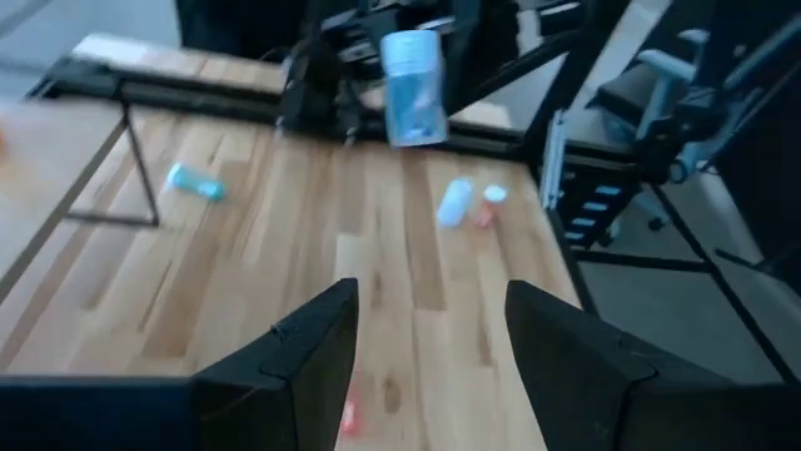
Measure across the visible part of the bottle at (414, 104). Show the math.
Actual span ≈ 6.0 cm
Endpoints: (409, 30), (418, 146)
Span in pixels = √((418 − 409)² + (146 − 30)²) = 116 px
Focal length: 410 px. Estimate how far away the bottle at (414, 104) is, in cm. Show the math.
Distance = focal length × actual span / span in pixels = 410 × 6.0 / 116 = 21.2 cm
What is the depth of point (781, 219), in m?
2.049
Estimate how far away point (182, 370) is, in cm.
36.5
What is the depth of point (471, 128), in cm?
70.3
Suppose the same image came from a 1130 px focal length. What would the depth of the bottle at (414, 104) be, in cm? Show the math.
Distance = focal length × actual span / span in pixels = 1130 × 6.0 / 116 = 58.4 cm
